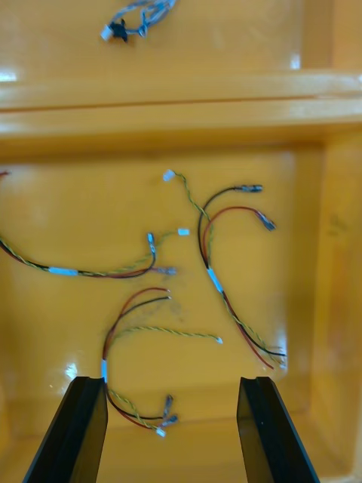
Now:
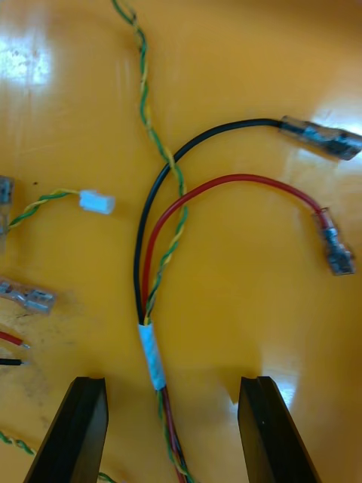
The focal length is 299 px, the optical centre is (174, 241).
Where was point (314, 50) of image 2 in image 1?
[237, 163]
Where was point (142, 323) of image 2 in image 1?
[208, 268]
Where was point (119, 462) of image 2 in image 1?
[214, 329]
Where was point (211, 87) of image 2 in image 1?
[208, 184]
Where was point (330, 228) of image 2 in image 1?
[262, 215]
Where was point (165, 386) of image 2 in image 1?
[223, 290]
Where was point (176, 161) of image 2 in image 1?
[204, 210]
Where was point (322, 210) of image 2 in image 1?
[257, 210]
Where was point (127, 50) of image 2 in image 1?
[180, 182]
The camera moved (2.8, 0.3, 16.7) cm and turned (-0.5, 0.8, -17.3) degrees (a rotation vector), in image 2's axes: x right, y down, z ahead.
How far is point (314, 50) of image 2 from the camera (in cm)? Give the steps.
Same point in image 1: (237, 163)
Lens distortion: small
Corrected for the turn = (237, 163) rotated by (0.5, -0.8, 17.3) degrees = (254, 182)
Shift in y = 182 - 50 = 132 px
Pixels from centre = 182 - 241 = -59 px
Depth = (focal length · move down - pixels from centre · move ahead) / shift = (299 · 0.3 - (-59) · 16.7) / 132 = (89.7 - (-985.3)) / 132 = 1075 / 132 = 8.1 cm
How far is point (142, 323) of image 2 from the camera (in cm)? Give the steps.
Same point in image 1: (208, 268)
Lens distortion: small
Corrected for the turn = (208, 268) rotated by (0.5, -0.8, 17.3) degrees = (195, 274)
Shift in x = 195 - 142 = 53 px
Pixels from centre = 195 - 174 = 21 px
Depth = (focal length · move right - pixels from centre · move ahead) / shift = (299 · 2.8 - 21 · 16.7) / 53 = (837.2 - 350.7) / 53 = 486.5 / 53 = 9.2 cm
